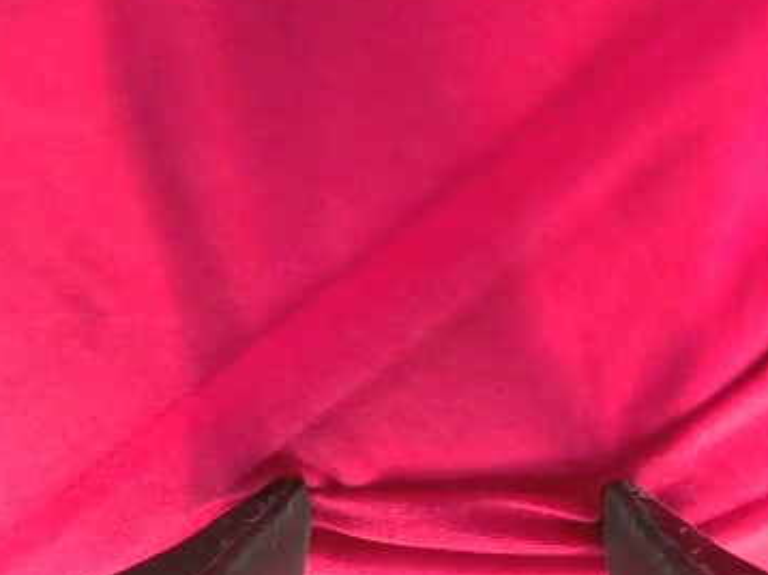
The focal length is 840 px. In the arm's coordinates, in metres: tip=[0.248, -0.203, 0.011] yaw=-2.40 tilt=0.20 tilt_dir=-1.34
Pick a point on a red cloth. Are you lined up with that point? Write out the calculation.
Red cloth: pixel (464, 198)
Spot straight below the gripper: (449, 498)
Error right in the image ~ 0.002 m
Error up in the image ~ 0.057 m
Image right, in the arm's axes = (cos(yaw), sin(yaw)) = (cos(-2.40), sin(-2.40)) = (-0.737, -0.675)
Image up, in the arm's axes = (-sin(yaw), cos(yaw)) = (0.675, -0.737)
Move = error right * image right + error up * image up = 0.002 * (-0.737, -0.675) + 0.057 * (0.675, -0.737) = (0.037, -0.043) m
Goal = tip + move = (0.248, -0.203) + (0.037, -0.043) = (0.285, -0.246) m
Length of the move = sqrt(0.037**2 + (-0.043)**2) = 0.057 m
Lined up (within 0.02 m)? 0.057 >= 0.02, so no
